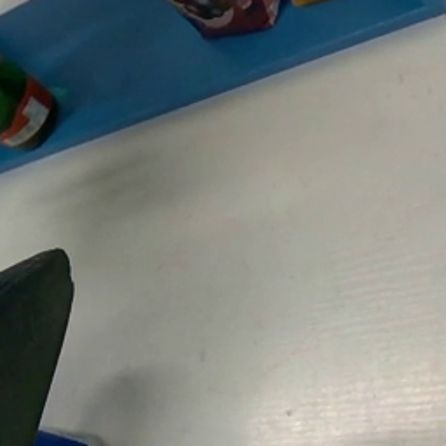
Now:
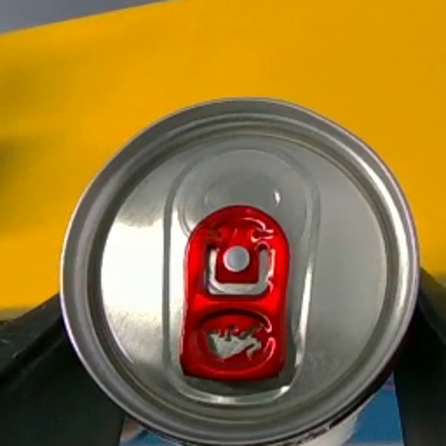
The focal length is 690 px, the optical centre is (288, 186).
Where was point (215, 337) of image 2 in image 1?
moved
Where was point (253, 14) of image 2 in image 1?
out of view
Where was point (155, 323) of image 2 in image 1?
moved
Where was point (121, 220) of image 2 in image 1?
moved
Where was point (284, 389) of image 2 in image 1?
moved
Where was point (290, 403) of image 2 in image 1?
moved
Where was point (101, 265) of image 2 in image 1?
moved
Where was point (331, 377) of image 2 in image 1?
moved
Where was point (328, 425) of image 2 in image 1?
moved
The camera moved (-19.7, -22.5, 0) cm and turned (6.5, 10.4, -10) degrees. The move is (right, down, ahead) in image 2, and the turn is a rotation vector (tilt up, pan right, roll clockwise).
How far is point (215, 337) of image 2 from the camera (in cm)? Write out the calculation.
Match in image 1: it moved, so can't triangulate
Depth ~ 10.2 cm
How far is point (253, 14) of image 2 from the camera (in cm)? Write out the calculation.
Match in image 1: out of view, so can't triangulate
Depth ~ 38.9 cm
